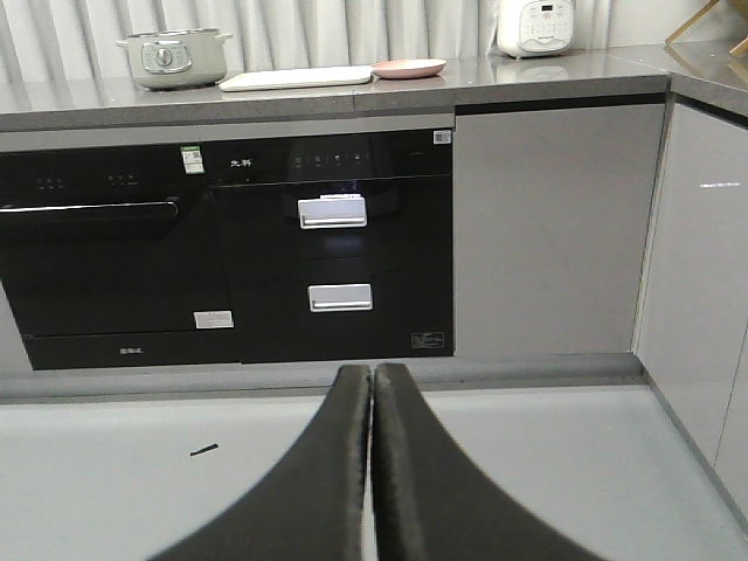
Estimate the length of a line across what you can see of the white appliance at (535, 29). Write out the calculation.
Physical size ≈ 21.5 cm
Opposite edges: (497, 29), (573, 29)
Size in pixels = 573 - 497 = 76 px
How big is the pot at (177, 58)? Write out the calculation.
Physical size ≈ 23.5 cm
Opposite edges: (129, 63), (224, 54)
Size in pixels = sqrt((224 - 129)^2 + (63 - 54)^2) = 95 px
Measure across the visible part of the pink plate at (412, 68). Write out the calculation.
Physical size ≈ 17.5 cm
Opposite edges: (372, 70), (442, 68)
Size in pixels = sqrt((442 - 372)^2 + (70 - 68)^2) = 70 px
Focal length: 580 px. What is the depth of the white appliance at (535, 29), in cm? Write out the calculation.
Depth = focal length * physical size / size in pixels = 580 * 21.5 / 76 = 164.1 cm
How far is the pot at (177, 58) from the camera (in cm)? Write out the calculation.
Depth = focal length * physical size / size in pixels = 580 * 23.5 / 95 = 143.5 cm
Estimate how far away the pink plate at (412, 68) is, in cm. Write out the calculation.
Depth = focal length * physical size / size in pixels = 580 * 17.5 / 70 = 145.0 cm
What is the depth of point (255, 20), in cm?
180.2
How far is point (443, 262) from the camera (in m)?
1.46
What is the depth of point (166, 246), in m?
1.46
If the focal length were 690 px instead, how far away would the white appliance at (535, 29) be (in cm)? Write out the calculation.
Depth = focal length * physical size / size in pixels = 690 * 21.5 / 76 = 195.2 cm
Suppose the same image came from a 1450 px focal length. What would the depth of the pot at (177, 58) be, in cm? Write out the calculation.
Depth = focal length * physical size / size in pixels = 1450 * 23.5 / 95 = 358.7 cm
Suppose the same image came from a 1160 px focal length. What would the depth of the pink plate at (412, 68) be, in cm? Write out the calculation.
Depth = focal length * physical size / size in pixels = 1160 * 17.5 / 70 = 290.0 cm
